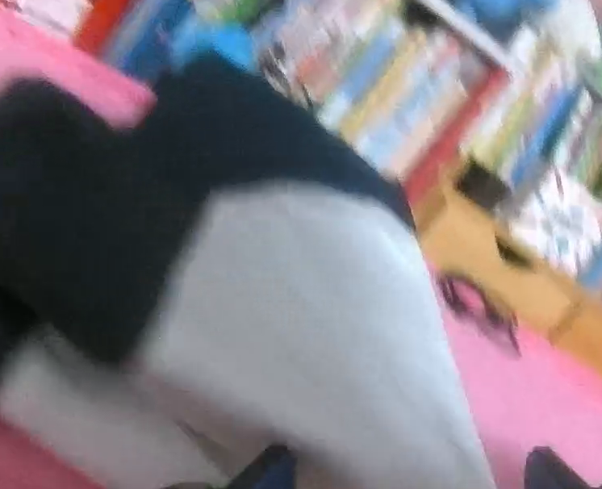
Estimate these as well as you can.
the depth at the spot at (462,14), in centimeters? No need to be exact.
58 centimeters.

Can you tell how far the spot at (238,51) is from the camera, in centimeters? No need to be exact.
50 centimeters.

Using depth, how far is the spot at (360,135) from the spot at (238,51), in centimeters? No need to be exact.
18 centimeters.

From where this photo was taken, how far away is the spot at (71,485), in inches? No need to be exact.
6 inches.

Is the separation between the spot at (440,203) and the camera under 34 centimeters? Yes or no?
No.

